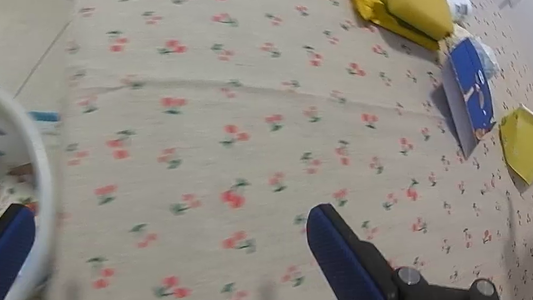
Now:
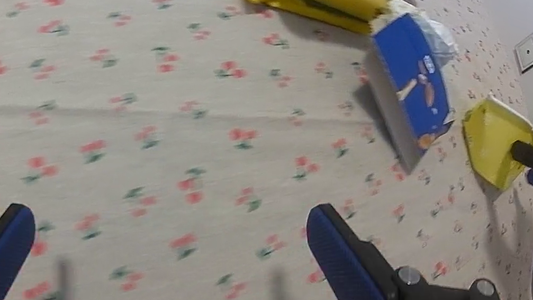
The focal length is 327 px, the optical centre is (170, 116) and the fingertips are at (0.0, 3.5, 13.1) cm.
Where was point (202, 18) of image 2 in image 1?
[331, 27]
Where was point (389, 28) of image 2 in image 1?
[458, 48]
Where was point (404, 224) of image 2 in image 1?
[464, 196]
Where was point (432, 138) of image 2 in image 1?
[483, 133]
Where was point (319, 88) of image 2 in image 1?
[409, 89]
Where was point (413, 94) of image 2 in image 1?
[472, 97]
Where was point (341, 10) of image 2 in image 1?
[422, 31]
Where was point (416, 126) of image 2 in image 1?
[474, 122]
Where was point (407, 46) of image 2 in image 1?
[468, 62]
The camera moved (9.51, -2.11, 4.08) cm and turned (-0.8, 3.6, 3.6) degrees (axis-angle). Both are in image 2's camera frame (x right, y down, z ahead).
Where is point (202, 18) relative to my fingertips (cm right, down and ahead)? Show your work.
Match in image 1: (331, 27)
Lens distortion: too large to triangulate
Depth ≈ 21.5 cm
Right of the camera ≈ 2.2 cm
Down from the camera ≈ -6.7 cm
From the fingertips = (right, down, depth) - fingertips = (2.2, -6.7, 21.5) - (0.0, 3.5, 13.1) = (2.2, -10.2, 8.4) cm
Between the fingers? no
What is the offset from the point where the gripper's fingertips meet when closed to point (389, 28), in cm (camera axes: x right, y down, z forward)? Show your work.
Match in image 1: (458, 48)
Lens distortion: too large to triangulate
Depth ≈ 17.9 cm
Right of the camera ≈ 14.8 cm
Down from the camera ≈ -6.0 cm
From the fingertips = (right, down, depth) - fingertips = (14.8, -6.0, 17.9) - (0.0, 3.5, 13.1) = (14.8, -9.5, 4.8) cm
Between the fingers? no
